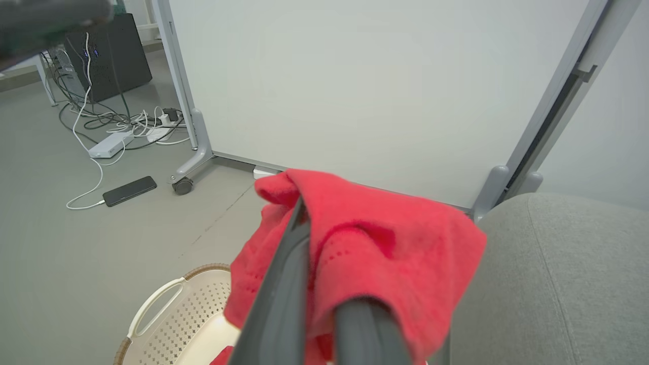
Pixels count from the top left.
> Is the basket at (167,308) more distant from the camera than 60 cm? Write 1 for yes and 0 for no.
0
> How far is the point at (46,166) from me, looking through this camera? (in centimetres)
about 96.0 cm
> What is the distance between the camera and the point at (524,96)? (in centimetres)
about 51.9 cm
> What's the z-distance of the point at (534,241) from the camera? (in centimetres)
about 31.4 cm
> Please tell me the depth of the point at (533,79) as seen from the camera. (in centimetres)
about 49.6 cm
